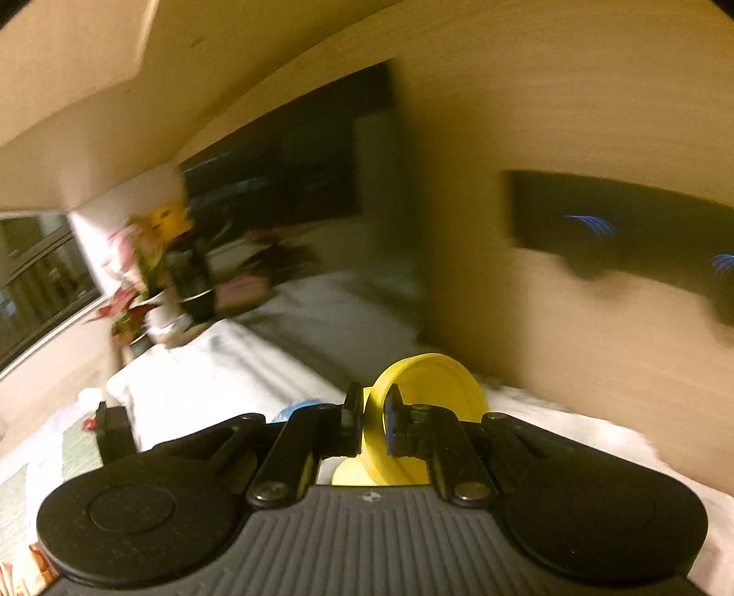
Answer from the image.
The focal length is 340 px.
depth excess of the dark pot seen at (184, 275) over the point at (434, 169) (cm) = 56.8
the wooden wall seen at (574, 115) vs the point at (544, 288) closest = wooden wall seen at (574, 115)
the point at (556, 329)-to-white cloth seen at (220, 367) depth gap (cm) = 38.6
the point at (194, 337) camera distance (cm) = 96.5
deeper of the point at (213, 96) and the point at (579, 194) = point at (213, 96)
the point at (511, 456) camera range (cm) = 6.6
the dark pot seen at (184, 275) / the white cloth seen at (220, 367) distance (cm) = 39.0
